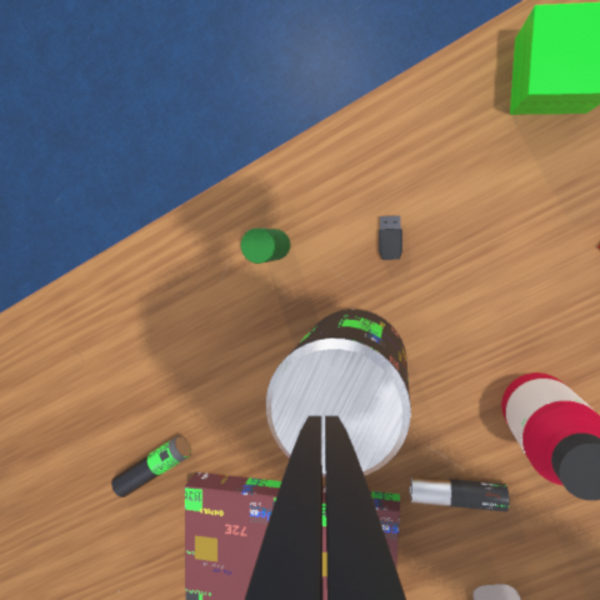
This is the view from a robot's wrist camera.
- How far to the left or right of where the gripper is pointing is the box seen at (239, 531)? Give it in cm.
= left 6.1
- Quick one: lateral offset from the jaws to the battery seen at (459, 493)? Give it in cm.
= right 9.4
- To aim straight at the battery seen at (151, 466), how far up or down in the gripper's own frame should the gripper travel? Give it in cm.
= down 11.2
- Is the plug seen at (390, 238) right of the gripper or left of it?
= right
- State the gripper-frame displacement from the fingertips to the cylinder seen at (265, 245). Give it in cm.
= left 3.5; up 5.5; forward 16.2
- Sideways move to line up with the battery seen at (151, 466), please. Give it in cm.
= left 12.8
